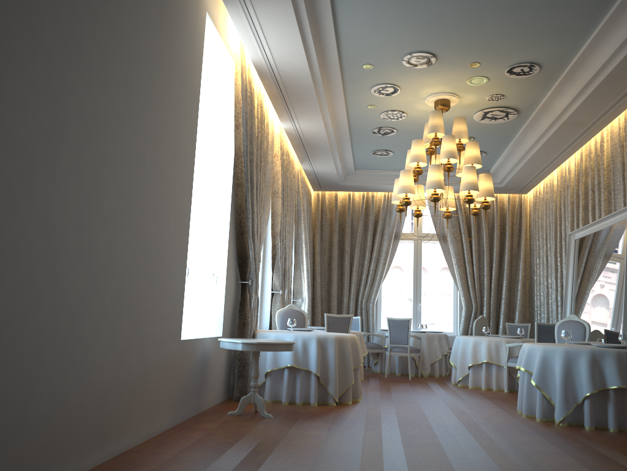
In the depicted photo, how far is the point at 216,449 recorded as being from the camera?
13.6 feet

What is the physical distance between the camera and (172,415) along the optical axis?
488 cm

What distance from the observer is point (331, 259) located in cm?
1275

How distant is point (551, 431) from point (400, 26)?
15.1ft

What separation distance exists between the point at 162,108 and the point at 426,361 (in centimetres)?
783

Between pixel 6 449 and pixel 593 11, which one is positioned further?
pixel 593 11

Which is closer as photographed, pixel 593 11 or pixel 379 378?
pixel 593 11

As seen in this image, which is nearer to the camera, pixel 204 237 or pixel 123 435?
pixel 123 435

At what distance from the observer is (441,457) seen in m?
4.16

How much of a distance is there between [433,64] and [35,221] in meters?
5.56

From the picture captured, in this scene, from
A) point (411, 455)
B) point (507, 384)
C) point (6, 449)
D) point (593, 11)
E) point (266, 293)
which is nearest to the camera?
point (6, 449)

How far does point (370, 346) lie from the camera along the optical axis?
10.8 meters

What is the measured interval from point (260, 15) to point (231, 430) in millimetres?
4060

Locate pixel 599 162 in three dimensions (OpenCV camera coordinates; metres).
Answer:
(4.59, -1.17, 8.72)

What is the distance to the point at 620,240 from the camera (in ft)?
24.0

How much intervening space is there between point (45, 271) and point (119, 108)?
1333 millimetres

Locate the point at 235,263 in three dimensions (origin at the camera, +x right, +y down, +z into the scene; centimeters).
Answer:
(-99, 35, 689)

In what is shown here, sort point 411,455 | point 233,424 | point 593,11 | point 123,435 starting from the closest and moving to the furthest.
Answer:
point 123,435
point 411,455
point 233,424
point 593,11

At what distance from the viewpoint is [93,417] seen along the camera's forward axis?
349cm

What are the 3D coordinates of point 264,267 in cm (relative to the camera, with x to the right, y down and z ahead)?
(-85, 55, 934)

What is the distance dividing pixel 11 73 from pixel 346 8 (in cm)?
404

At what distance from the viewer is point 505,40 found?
636 centimetres

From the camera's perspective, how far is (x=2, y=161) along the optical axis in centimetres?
260
